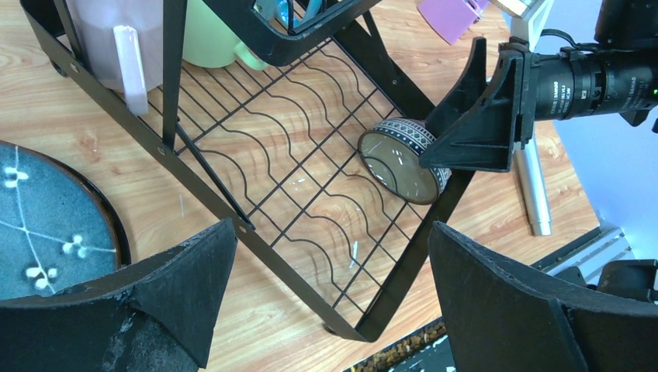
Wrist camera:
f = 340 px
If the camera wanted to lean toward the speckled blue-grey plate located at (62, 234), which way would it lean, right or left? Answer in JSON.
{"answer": "left"}
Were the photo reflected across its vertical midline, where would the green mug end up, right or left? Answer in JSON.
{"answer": "right"}
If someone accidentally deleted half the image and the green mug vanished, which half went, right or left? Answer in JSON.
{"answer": "left"}
